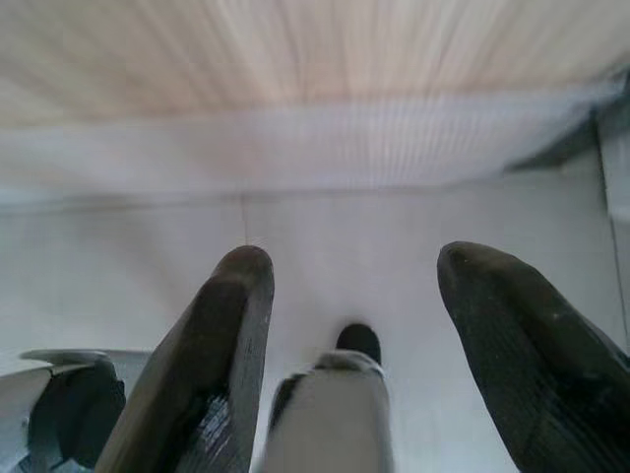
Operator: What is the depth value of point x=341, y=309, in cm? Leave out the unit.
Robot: 62.3
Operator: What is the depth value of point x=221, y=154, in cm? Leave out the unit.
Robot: 46.9
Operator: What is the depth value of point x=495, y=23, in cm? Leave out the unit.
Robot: 25.7
